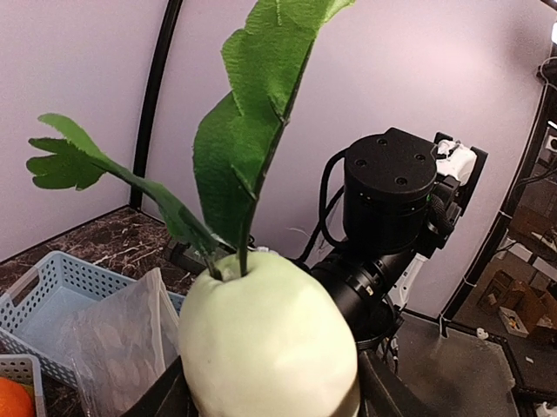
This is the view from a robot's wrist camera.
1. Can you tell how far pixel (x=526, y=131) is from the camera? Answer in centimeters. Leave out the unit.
51.9
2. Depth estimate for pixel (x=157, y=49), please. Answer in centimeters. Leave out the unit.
73.9
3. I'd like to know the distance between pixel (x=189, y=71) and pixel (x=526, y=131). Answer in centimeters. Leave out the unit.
90.2
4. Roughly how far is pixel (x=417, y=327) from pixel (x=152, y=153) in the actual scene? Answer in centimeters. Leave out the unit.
91.6
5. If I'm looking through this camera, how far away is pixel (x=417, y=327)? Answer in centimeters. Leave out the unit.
67.8
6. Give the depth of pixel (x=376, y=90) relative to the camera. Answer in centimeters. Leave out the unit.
62.6
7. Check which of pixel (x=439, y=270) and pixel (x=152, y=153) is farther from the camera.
pixel (x=152, y=153)
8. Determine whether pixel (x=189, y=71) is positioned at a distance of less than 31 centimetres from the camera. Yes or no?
no
